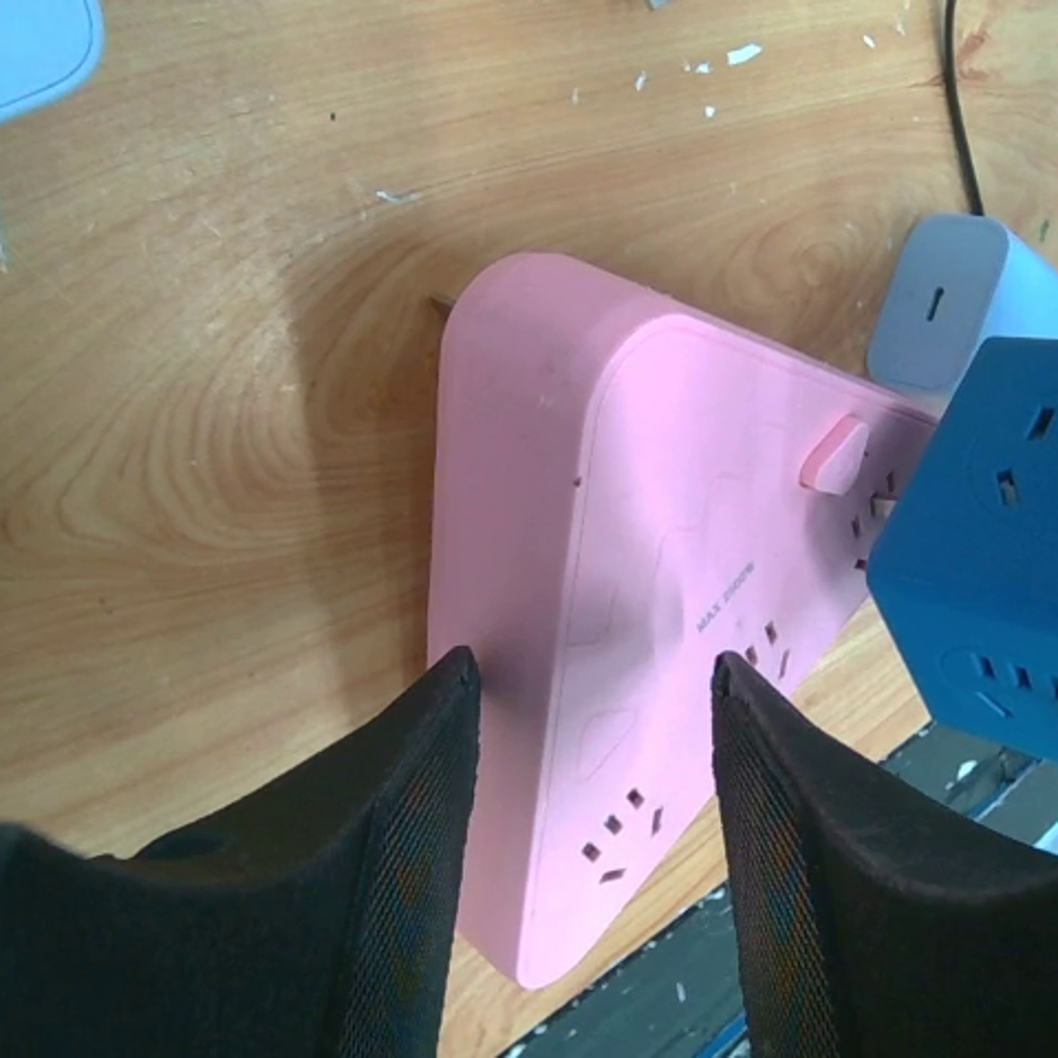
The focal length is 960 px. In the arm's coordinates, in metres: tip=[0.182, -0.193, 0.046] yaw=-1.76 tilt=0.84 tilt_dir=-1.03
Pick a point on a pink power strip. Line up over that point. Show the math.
Pink power strip: at (671, 463)
Going straight down, the gripper lands at: (596, 657)
Error right in the picture ≈ 0.007 m
Error up in the picture ≈ 0.032 m
Picture right, in the arm's axes = (cos(yaw), sin(yaw)) = (cos(-1.76), sin(-1.76)) = (-0.188, -0.982)
Picture up, in the arm's axes = (-sin(yaw), cos(yaw)) = (0.982, -0.188)
Move = error right × picture right + error up × picture up = 0.007 × (-0.188, -0.982) + 0.032 × (0.982, -0.188) = (0.030, -0.013) m
Goal = tip + move = (0.182, -0.193) + (0.030, -0.013) = (0.212, -0.206) m
Length of the move = √(0.030² + (-0.013)²) = 0.033 m
Lined up before moving (within 0.02 m)? 0.033 ≥ 0.02, so no
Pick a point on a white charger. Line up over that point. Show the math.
White charger: at (977, 287)
Going straight down, the gripper lands at: (596, 657)
Error right in the picture ≈ 0.121 m
Error up in the picture ≈ 0.050 m
Picture right, in the arm's axes = (cos(yaw), sin(yaw)) = (cos(-1.76), sin(-1.76)) = (-0.188, -0.982)
Picture up, in the arm's axes = (-sin(yaw), cos(yaw)) = (0.982, -0.188)
Move = error right × picture right + error up × picture up = 0.121 × (-0.188, -0.982) + 0.050 × (0.982, -0.188) = (0.026, -0.128) m
Goal = tip + move = (0.182, -0.193) + (0.026, -0.128) = (0.208, -0.321) m
Length of the move = √(0.026² + (-0.128)²) = 0.131 m
Lined up before moving (within 0.02 m)? 0.131 ≥ 0.02, so no
